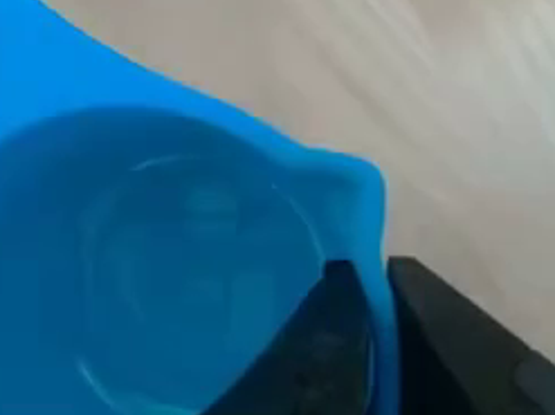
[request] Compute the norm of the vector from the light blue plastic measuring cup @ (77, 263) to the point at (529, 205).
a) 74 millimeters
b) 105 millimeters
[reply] b
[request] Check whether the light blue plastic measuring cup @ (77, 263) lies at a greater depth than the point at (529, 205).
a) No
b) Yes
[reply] a
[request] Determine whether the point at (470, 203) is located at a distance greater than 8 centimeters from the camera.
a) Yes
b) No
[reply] a
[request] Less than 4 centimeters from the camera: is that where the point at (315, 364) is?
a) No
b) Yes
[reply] a
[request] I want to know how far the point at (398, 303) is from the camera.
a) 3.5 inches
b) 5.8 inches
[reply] a
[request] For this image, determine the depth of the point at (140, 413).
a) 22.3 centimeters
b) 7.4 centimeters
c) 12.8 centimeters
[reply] c
